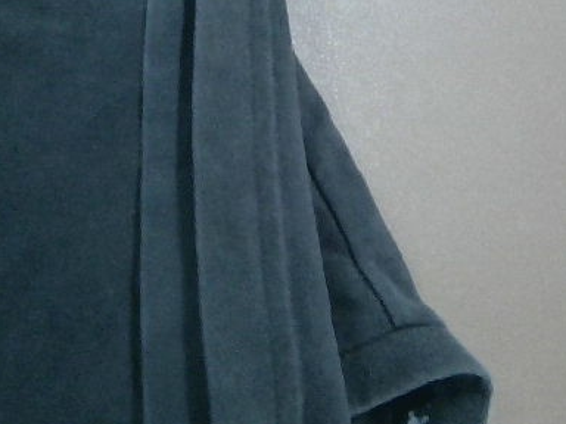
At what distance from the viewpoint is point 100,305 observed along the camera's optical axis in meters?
0.170

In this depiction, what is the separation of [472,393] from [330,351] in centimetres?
4.0

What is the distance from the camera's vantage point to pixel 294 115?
0.621 feet

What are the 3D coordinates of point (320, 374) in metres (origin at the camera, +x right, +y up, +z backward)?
(0.009, -0.041, -0.172)

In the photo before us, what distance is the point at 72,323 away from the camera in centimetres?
16.7

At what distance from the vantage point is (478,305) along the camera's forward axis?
0.654ft

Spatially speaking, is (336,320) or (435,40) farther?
(435,40)

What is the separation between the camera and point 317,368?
17.2 centimetres

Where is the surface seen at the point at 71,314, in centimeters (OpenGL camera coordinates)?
(-5.1, -2.5, -16.7)

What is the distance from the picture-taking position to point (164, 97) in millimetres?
184

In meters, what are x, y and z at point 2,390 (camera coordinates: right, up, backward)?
(-0.064, -0.041, -0.160)

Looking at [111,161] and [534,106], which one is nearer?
[111,161]

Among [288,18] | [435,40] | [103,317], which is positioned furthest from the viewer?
[435,40]

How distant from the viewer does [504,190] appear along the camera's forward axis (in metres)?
0.211

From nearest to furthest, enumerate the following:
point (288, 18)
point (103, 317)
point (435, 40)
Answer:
point (103, 317), point (288, 18), point (435, 40)

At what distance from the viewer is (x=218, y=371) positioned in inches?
6.58

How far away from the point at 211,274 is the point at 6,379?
0.052 m

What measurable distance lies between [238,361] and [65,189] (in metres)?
0.061

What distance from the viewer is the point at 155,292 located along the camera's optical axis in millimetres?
172

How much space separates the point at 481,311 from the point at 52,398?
0.118m

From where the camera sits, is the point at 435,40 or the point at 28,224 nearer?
the point at 28,224

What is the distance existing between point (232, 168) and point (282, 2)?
5.6 cm
